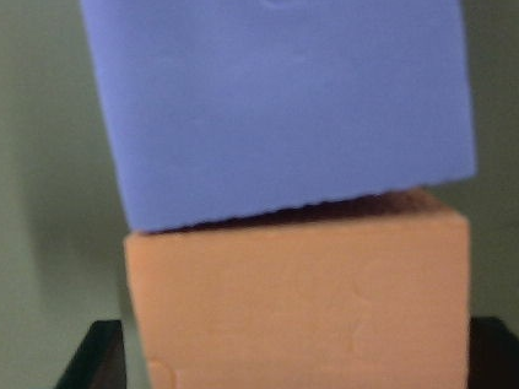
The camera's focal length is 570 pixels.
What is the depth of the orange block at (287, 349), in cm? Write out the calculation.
Actual span: about 5.7 cm
Edges: (144, 349), (466, 349)
Apparent span = 466 - 144 = 322 px
Distance = focal length * actual span / apparent span = 570 * 5.7 / 322 = 10.1 cm
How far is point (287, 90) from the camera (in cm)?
9.1
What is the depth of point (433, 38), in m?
0.09
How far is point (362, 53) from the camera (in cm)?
9.0
